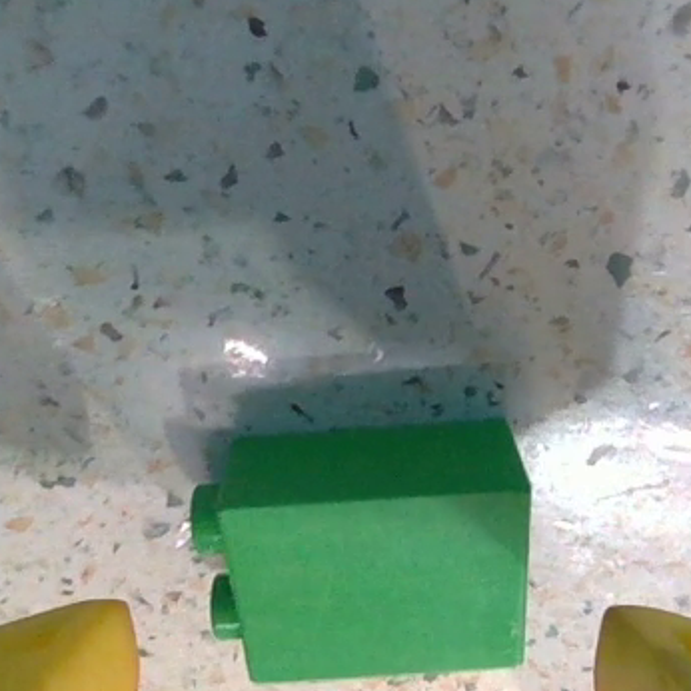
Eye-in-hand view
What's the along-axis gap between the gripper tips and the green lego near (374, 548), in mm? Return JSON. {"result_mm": 9}
